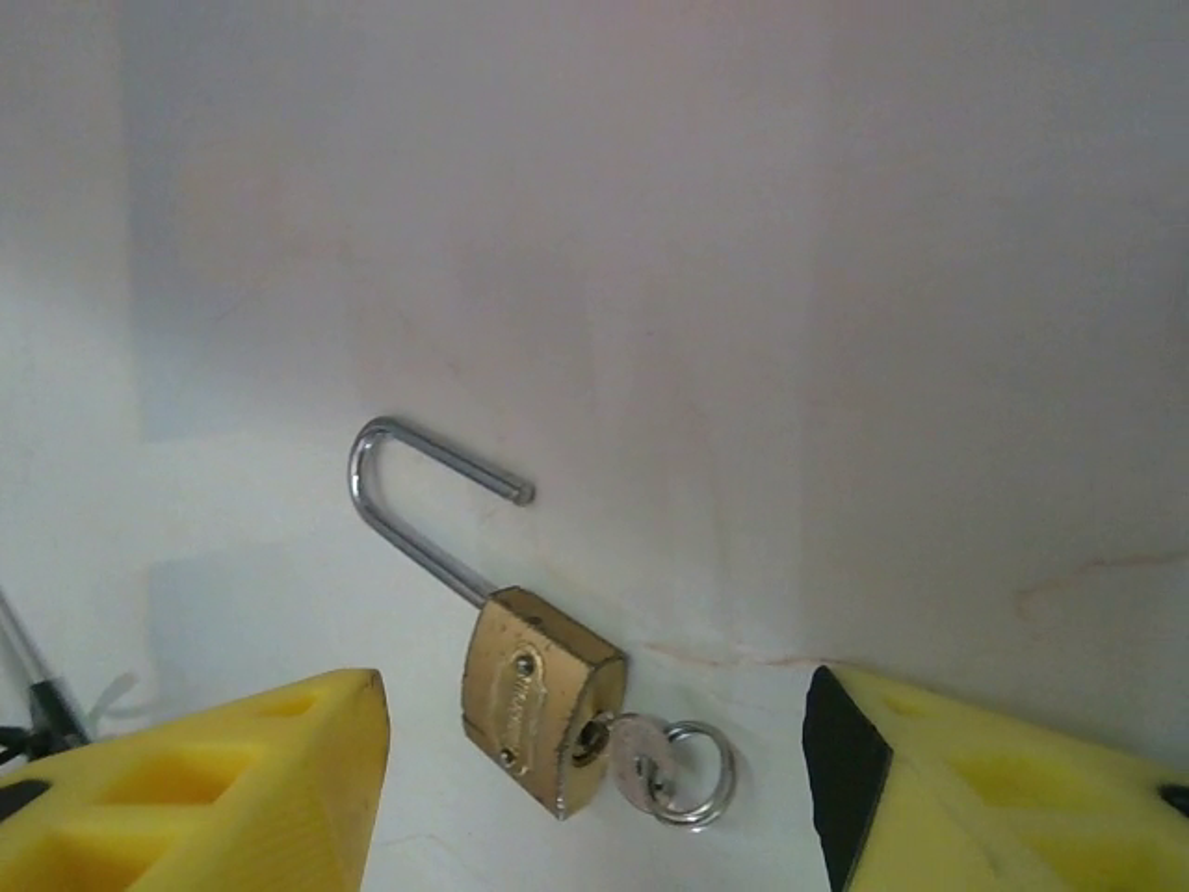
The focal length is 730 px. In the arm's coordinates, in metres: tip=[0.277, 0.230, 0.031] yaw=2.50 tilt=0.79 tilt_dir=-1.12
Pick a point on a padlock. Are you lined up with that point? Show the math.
Padlock: pixel (543, 679)
Spot straight below the gripper: (692, 657)
Error right in the image ~ -0.022 m
Error up in the image ~ -0.007 m
Image right, in the arm's axes = (cos(yaw), sin(yaw)) = (cos(2.50), sin(2.50)) = (-0.801, 0.598)
Image up, in the arm's axes = (-sin(yaw), cos(yaw)) = (-0.598, -0.801)
Move = error right * image right + error up * image up = -0.022 * (-0.801, 0.598) + (-0.007) * (-0.598, -0.801) = (0.022, -0.008) m
Target = tip + move = (0.277, 0.230) + (0.022, -0.008) = (0.299, 0.222) m
Distance to move = sqrt(0.022**2 + (-0.008)**2) = 0.023 m
Lined up (within 0.02 m)? 0.023 >= 0.02, so no
